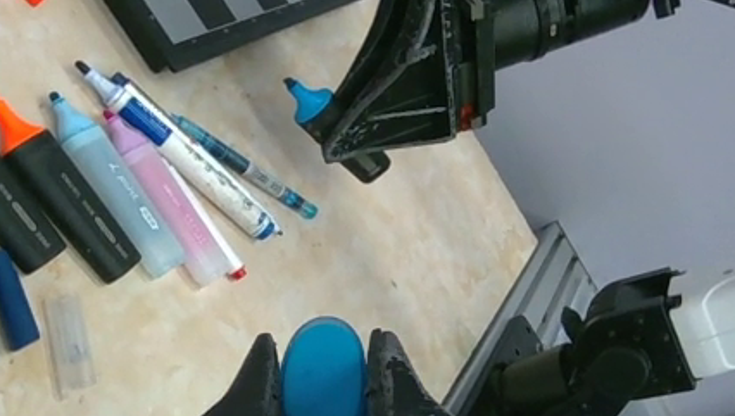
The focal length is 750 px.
What depth does the camera see the surface at 570,347 at? (Unit: cm) Answer in a sentence.
It's roughly 52.2cm from the lens.

I'd like to know the distance between the surface at 570,347 and the surface at 406,242. (Unit: cm) Tell me briefly.
Approximately 14.2cm.

I'd like the distance from the camera to the surface at 126,403. (Unit: cm) Answer in a sentence.
I'd estimate 32.1cm.

farther from camera: the surface at 406,242 than the surface at 257,135?
yes

Let me check the distance from the surface at 16,225 to the surface at 126,403. (Unit: cm) Tell me briefly.
9.0cm or so.

